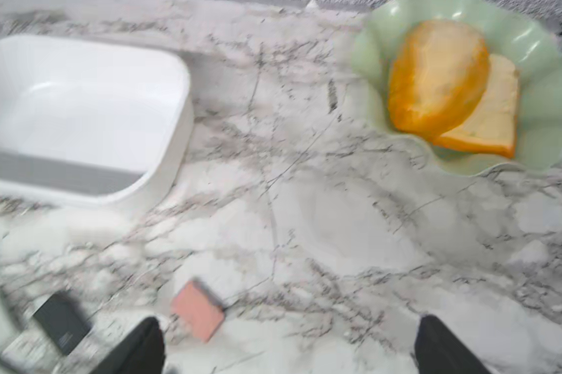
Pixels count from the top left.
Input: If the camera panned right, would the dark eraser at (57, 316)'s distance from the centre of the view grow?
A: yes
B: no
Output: A: yes
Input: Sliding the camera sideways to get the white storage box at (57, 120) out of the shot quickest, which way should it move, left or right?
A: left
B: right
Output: B: right
